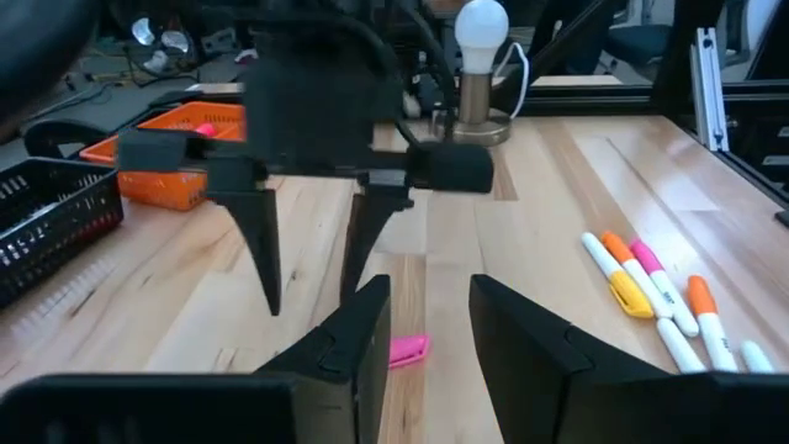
### To slide the black bin located at (62, 209) to the nearest side edge of the photo, which way should it move, left or right?
left

### Which direction, right or left, would a camera pan that heads away from the black bin located at (62, 209)?
right

